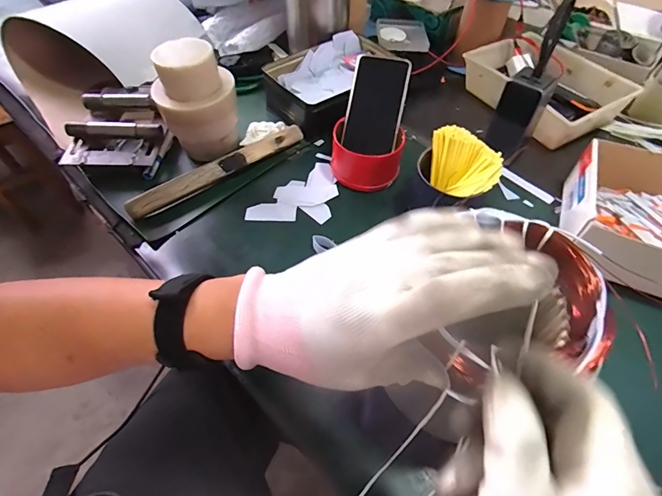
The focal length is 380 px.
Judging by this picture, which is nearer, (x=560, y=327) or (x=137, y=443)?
(x=560, y=327)

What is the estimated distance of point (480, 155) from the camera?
0.484 meters

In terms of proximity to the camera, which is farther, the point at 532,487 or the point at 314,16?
the point at 314,16

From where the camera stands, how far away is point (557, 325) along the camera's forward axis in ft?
0.903

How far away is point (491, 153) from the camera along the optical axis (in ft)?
1.573

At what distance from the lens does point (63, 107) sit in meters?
0.768

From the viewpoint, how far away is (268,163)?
58.5 centimetres

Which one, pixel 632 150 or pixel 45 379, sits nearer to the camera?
pixel 45 379

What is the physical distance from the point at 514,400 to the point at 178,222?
1.546 ft

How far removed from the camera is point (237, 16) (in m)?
0.756

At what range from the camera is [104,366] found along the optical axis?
0.933 ft

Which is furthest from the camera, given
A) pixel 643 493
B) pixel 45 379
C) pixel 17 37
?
pixel 17 37

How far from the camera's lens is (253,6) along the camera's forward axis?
75.6 cm

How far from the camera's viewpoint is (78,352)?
0.868 ft

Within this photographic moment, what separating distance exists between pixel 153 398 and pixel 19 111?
619mm

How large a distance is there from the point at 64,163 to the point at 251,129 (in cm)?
27.7

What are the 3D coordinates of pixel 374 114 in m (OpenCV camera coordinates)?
(0.063, -0.194, 0.547)

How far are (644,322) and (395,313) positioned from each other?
0.419m

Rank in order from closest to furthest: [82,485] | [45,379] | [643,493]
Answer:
[643,493]
[45,379]
[82,485]

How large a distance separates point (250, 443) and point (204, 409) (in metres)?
0.082

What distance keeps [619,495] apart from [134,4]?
3.182ft

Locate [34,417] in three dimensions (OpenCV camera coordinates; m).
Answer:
(-0.831, 0.475, 1.061)

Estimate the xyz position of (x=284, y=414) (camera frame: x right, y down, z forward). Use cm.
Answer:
(-4.8, 17.0, 38.7)
